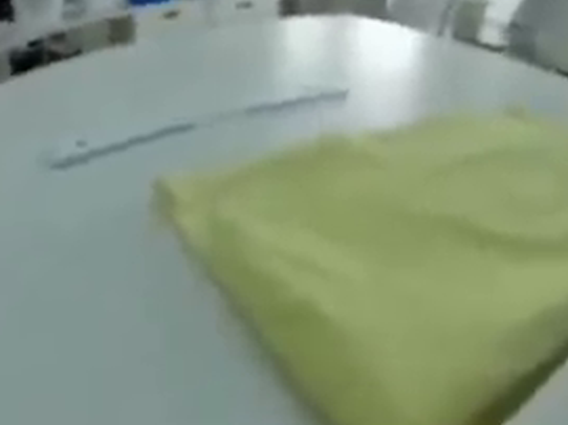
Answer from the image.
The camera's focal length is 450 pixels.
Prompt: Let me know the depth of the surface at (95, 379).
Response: It's 152 mm away.

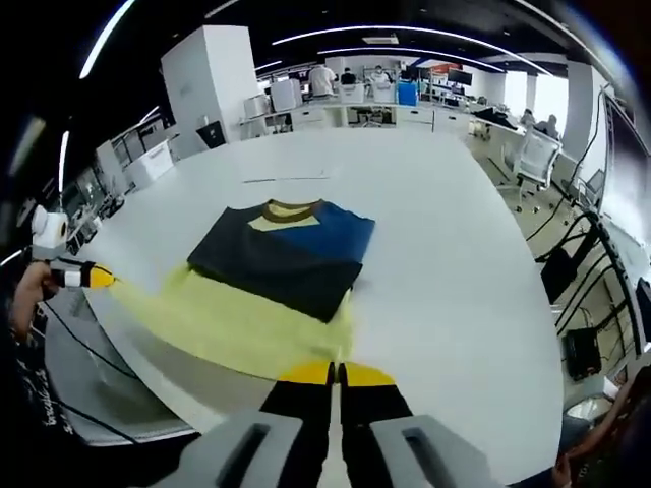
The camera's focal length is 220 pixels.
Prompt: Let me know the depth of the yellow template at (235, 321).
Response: It's 256 mm away.

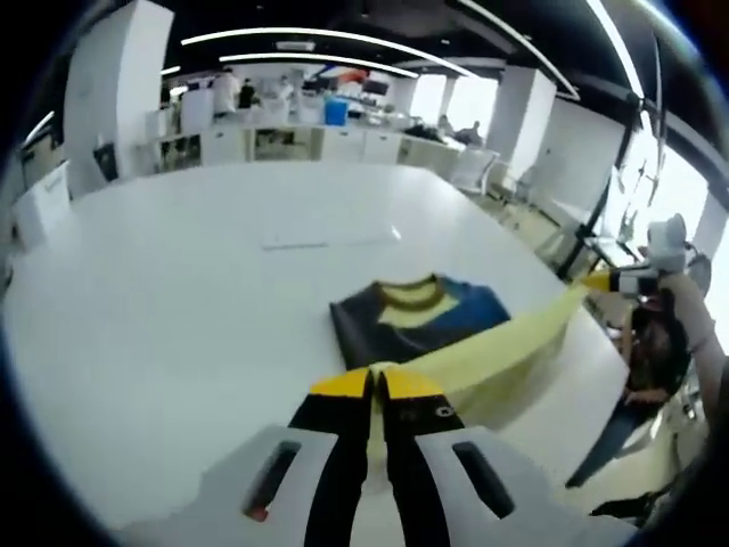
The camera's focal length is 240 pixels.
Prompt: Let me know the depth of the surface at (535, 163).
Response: It's 3392 mm away.

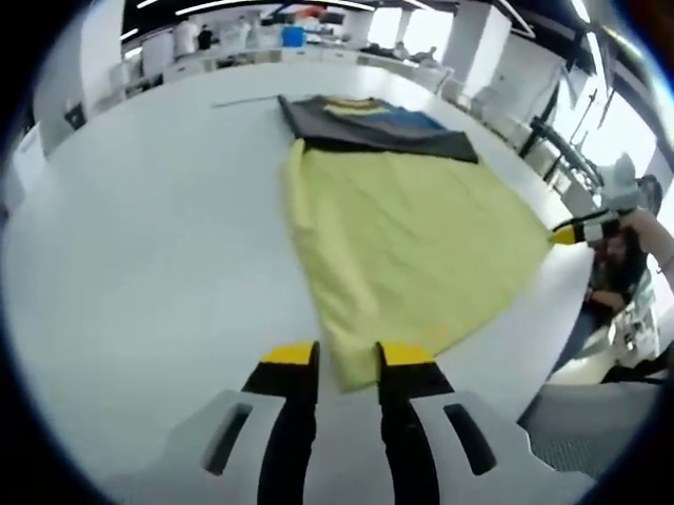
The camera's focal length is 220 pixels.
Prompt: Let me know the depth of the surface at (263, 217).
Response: It's 166 mm away.

